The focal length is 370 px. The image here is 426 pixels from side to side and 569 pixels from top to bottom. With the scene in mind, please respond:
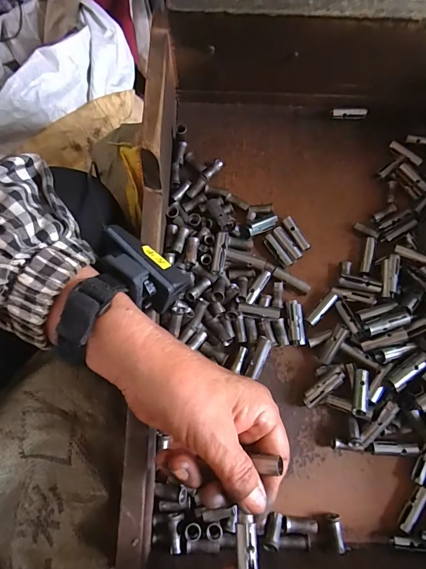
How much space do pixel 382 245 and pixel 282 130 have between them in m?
0.16

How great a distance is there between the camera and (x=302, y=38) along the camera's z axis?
1.084 feet

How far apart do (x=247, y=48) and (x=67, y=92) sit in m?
0.34

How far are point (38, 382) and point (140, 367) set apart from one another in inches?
6.05

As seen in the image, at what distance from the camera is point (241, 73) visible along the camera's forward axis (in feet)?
1.22

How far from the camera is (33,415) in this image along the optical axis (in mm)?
311

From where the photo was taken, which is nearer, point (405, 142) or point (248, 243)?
point (248, 243)

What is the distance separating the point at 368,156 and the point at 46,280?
0.34 m

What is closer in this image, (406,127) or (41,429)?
(41,429)

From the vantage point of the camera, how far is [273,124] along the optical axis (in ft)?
1.34

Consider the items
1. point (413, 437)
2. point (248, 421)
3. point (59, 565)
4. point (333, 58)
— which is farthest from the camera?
point (333, 58)

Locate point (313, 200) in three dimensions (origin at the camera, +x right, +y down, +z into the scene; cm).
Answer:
(10.3, -8.6, 37.9)

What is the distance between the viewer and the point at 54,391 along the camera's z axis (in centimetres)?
32.1

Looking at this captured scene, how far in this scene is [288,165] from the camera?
1.273 feet

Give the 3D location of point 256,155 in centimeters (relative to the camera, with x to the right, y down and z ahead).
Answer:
(4.6, -13.6, 39.2)

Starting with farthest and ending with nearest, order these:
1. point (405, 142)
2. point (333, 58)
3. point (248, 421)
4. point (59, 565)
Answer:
point (405, 142) → point (333, 58) → point (59, 565) → point (248, 421)

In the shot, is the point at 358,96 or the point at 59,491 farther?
the point at 358,96

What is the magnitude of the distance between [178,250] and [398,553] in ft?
0.97

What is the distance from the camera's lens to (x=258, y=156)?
39.2cm

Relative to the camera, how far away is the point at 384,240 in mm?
358

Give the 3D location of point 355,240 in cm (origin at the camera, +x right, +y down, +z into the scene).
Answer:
(14.1, -4.3, 36.7)

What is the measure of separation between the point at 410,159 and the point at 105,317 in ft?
1.13

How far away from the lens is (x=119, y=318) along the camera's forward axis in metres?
0.23
